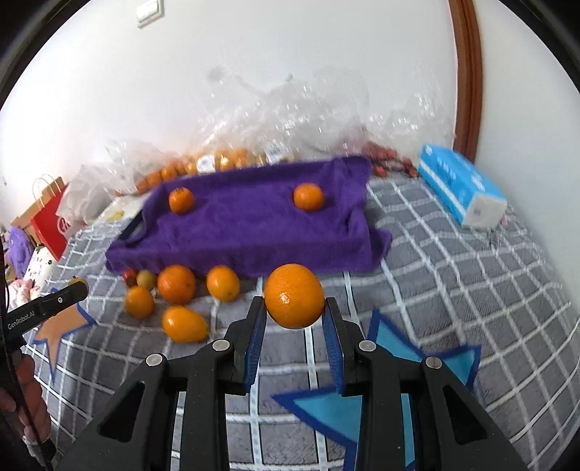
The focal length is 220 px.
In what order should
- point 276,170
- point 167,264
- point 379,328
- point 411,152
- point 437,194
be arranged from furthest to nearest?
point 411,152
point 276,170
point 437,194
point 167,264
point 379,328

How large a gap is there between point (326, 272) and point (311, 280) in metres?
0.101

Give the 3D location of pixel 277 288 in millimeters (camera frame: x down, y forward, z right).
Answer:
(20, 108, -8)

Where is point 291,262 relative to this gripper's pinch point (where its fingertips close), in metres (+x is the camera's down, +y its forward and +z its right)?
(-0.022, 0.079, -0.004)

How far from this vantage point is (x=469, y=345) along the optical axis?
120 millimetres

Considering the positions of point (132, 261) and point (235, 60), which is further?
point (235, 60)

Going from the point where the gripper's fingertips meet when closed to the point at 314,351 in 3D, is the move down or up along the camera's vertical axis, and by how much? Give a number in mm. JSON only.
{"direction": "down", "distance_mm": 43}

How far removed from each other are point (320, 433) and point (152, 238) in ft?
1.034

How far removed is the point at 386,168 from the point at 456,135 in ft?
1.059

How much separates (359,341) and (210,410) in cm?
6.1

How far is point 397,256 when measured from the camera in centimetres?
21.3

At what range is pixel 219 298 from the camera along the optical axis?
7.64 inches

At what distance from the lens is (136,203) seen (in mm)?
405

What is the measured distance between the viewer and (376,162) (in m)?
0.366

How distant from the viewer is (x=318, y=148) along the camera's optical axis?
1.264 ft

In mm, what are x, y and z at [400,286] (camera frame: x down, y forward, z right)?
(36, 186, 97)

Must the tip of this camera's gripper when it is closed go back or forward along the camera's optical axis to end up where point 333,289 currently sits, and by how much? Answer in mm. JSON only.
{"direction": "forward", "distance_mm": 69}

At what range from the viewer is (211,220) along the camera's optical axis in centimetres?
30.1

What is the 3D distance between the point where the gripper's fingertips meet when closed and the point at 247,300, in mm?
83

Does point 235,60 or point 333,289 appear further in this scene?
point 235,60

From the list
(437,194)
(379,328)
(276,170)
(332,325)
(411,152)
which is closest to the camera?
(332,325)

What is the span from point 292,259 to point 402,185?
0.769ft

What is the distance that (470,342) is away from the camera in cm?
12.6

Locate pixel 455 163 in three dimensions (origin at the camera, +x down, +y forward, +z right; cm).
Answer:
(-12.3, 24.9, 23.8)

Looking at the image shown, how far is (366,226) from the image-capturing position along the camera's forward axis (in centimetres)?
20.8

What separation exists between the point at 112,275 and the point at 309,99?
0.423m

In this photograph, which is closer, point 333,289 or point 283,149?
point 333,289
